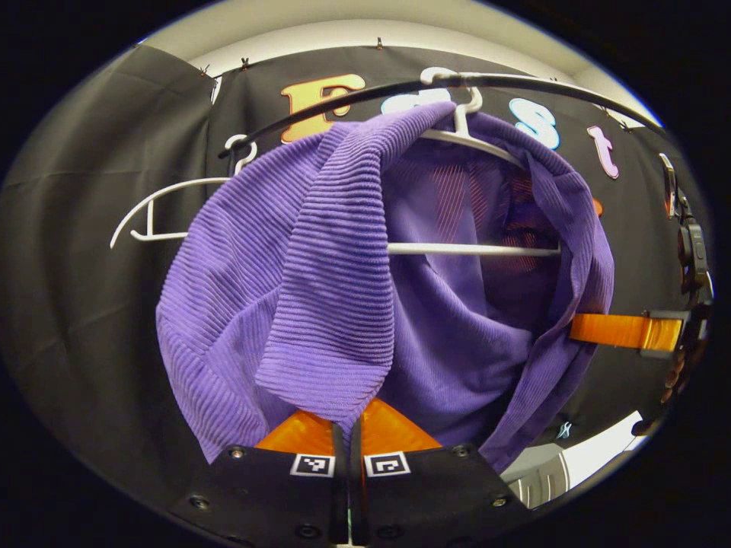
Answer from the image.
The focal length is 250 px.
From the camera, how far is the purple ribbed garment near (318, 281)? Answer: around 0.106 m
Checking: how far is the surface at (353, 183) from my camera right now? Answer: around 0.098 m
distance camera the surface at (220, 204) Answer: around 0.118 m
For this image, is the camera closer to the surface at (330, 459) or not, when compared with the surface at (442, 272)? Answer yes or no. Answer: yes
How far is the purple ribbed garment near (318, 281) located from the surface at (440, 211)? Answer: around 0.119 m
